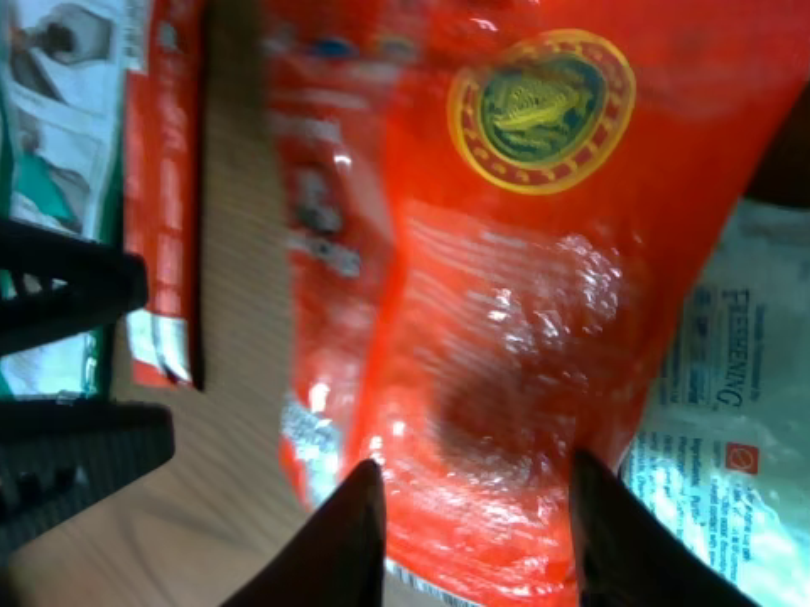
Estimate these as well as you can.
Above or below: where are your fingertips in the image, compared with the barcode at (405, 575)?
above
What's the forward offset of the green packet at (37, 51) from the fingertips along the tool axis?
approximately 14.8 centimeters
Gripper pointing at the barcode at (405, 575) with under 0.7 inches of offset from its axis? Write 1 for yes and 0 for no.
0
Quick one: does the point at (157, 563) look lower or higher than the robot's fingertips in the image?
lower
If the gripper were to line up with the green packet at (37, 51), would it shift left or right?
left
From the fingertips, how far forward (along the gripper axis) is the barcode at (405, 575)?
approximately 1.5 centimeters
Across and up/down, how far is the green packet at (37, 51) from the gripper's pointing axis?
15.8 centimeters left, 7.2 centimeters up
